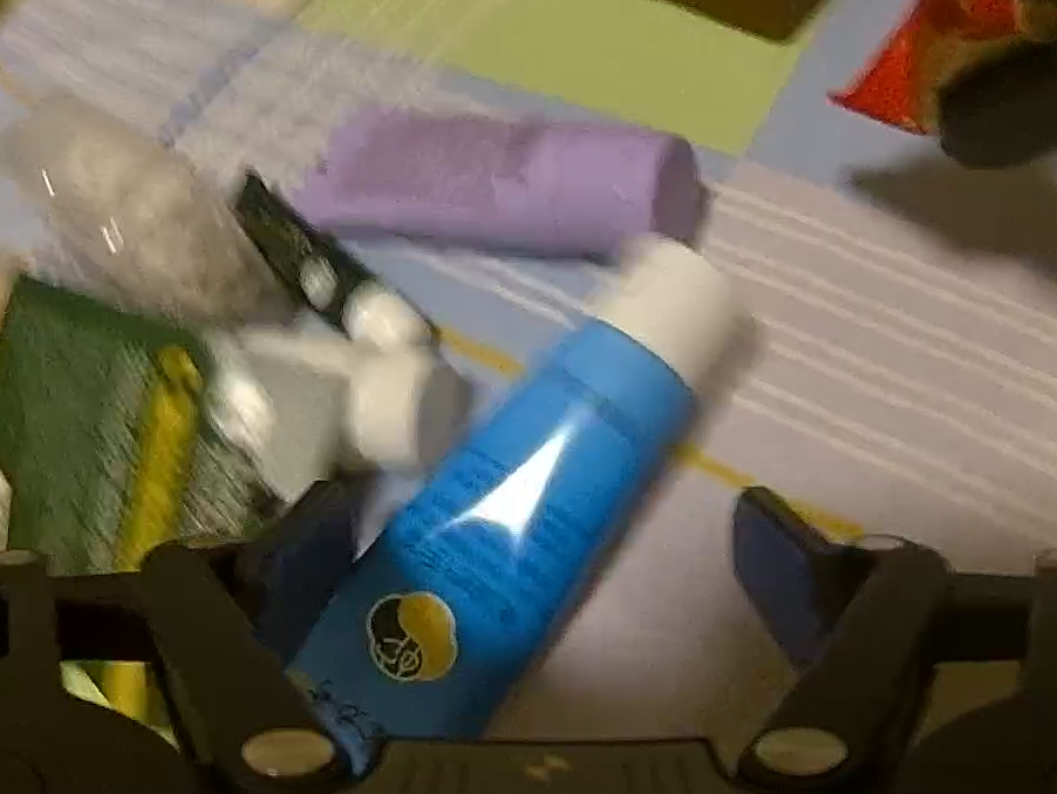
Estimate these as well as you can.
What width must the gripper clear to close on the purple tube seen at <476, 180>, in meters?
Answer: The purple tube seen at <476, 180> is approximately 0.031 meters in width.
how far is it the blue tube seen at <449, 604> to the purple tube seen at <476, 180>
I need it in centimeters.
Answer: The blue tube seen at <449, 604> and the purple tube seen at <476, 180> are 9.6 centimeters apart.
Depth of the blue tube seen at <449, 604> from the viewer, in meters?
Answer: The distance between the lens and the blue tube seen at <449, 604> is 0.148 meters.
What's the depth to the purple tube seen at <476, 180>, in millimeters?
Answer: The purple tube seen at <476, 180> has a depth from the camera of 200 millimeters.
